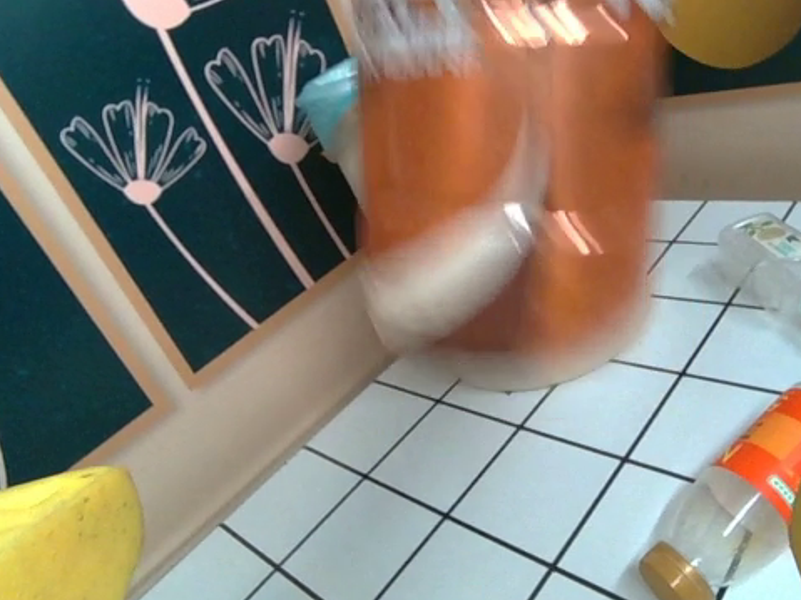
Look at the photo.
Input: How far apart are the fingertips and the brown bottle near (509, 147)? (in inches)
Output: 2.2in
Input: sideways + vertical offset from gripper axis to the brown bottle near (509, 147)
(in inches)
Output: 0.3in right, 1.6in up
